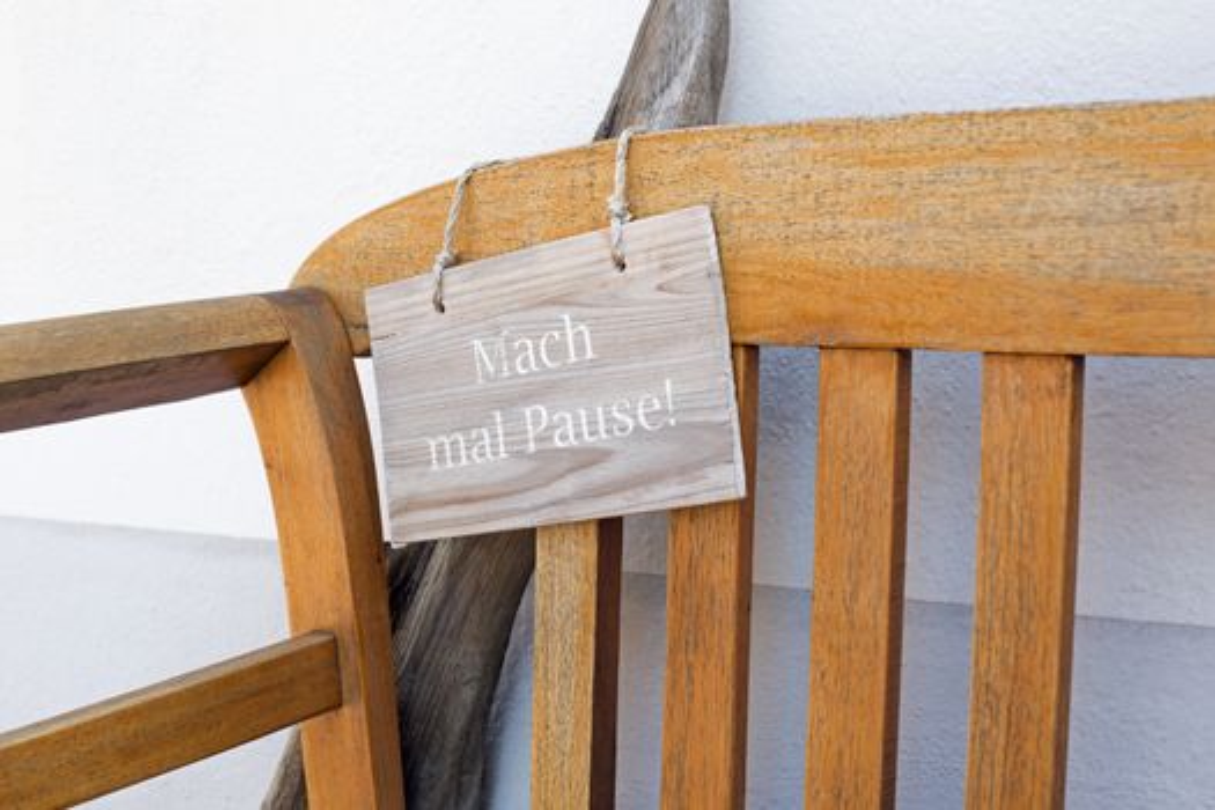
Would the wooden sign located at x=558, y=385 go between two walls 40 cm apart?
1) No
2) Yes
2

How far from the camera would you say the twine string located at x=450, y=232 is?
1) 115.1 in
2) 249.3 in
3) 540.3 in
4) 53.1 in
4

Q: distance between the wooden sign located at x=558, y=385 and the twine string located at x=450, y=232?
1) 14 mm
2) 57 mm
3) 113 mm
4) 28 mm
3

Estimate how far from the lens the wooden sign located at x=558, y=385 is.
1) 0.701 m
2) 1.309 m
2

